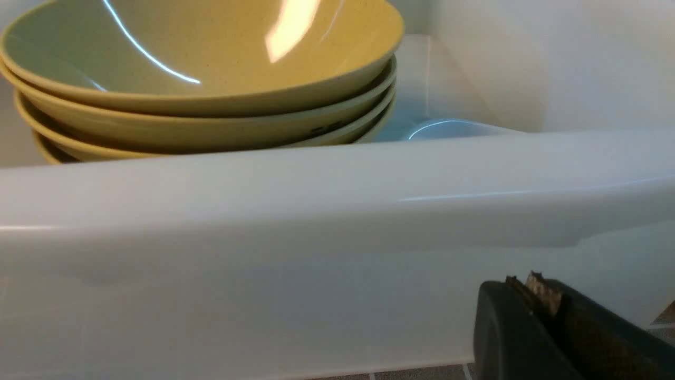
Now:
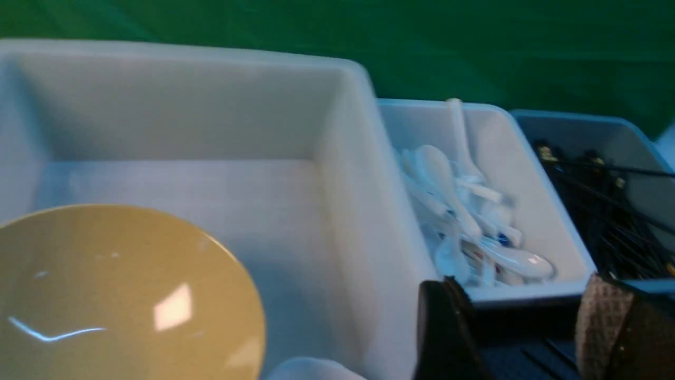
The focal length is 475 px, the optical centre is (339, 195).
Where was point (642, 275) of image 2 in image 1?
out of view
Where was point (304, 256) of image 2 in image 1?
[431, 94]
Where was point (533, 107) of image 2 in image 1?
out of view
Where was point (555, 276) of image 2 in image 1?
out of view
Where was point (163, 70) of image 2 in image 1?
out of view
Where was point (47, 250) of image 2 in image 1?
out of view
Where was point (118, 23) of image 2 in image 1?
out of view
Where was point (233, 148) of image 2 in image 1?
hidden
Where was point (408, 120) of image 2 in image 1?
out of view
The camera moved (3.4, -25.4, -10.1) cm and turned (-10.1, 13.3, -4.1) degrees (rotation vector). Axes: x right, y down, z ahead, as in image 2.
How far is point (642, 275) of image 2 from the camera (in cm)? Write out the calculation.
In image 1: out of view, so can't triangulate
Depth by eye ≈ 58.9 cm
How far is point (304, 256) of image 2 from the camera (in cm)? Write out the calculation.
In image 1: (431, 94)
Lens distortion: small
Without the rotation = (431, 94) rotated by (10.1, -13.3, 4.1) degrees = (332, 8)
Disparity in y = 8 − 256 = -248 px
Pixels from centre = 8 − 195 = -187 px
Depth = (focal length × move down − pixels from centre × move ahead) / disparity = (475 × (-25.4) − (-187) × (-10.1)) / (-248) = (-12065 − 1888.7) / (-248) = -13953.7 / (-248) = 56.3 cm
